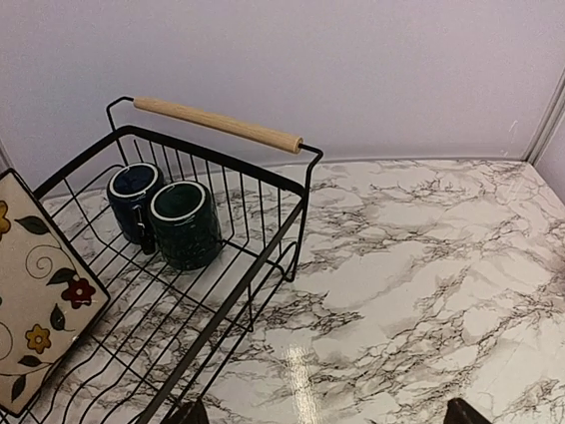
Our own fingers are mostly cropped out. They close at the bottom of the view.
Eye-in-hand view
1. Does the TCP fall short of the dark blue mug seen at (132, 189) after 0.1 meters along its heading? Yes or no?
Yes.
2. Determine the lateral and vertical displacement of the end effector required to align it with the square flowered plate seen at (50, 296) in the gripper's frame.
Left by 0.326 meters, down by 0.097 meters.
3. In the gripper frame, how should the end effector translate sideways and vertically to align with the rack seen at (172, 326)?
Left by 0.190 meters, down by 0.166 meters.
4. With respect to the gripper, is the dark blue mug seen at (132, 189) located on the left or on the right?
Left.
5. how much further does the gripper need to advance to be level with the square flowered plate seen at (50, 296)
0.193 meters.
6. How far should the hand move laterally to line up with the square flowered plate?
Left by 0.326 meters.
